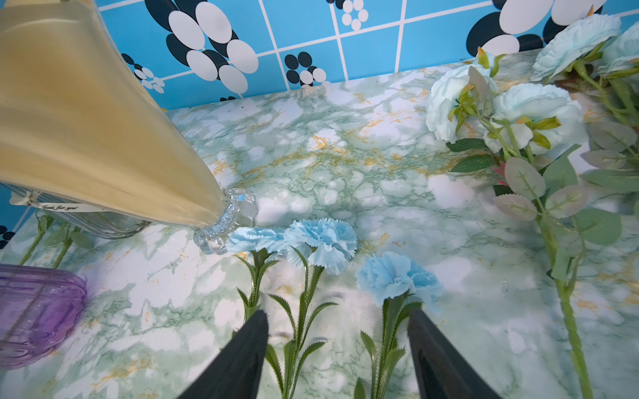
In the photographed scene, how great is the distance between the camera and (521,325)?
180 millimetres

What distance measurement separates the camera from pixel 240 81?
17.36 inches

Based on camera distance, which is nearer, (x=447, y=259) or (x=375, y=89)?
(x=447, y=259)

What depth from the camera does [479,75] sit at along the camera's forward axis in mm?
228

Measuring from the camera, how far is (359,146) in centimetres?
31.7

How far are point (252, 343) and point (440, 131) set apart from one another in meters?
0.269

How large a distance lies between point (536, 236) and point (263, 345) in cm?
24.9

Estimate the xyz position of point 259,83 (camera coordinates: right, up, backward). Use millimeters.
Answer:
(-142, 205, -438)

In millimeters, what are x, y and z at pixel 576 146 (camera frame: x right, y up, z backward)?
(233, 44, -213)

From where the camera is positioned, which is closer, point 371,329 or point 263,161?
point 371,329

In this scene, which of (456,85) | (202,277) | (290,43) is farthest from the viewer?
(290,43)

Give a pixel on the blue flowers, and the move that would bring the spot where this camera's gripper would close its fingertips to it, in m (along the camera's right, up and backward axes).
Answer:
(321,242), offset (-0.010, 0.011, -0.107)

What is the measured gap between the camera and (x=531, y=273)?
195mm

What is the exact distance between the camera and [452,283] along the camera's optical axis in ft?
0.676

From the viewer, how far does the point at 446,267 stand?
21.4cm

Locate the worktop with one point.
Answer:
(345, 165)

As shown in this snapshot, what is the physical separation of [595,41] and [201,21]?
0.525 metres

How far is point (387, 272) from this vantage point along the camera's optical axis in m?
0.175

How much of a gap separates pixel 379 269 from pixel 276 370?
12.3cm
